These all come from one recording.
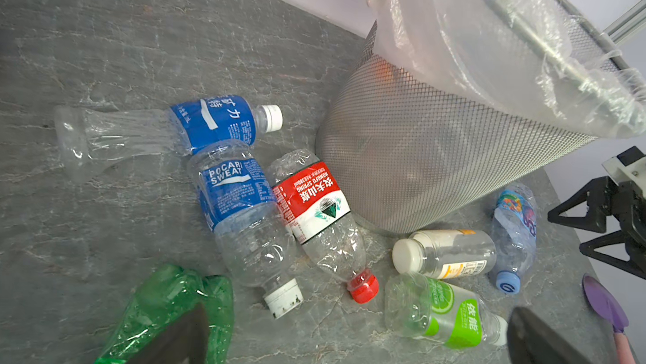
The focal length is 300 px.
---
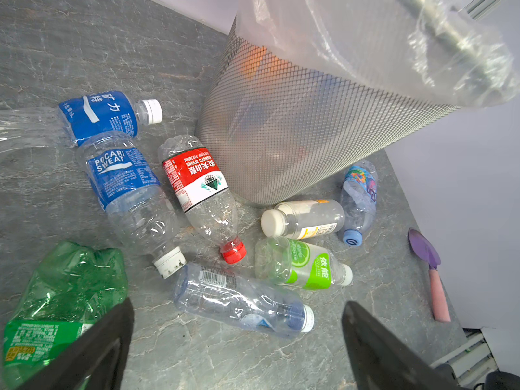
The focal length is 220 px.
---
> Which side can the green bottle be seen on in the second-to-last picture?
Right
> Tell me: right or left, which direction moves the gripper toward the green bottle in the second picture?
Left
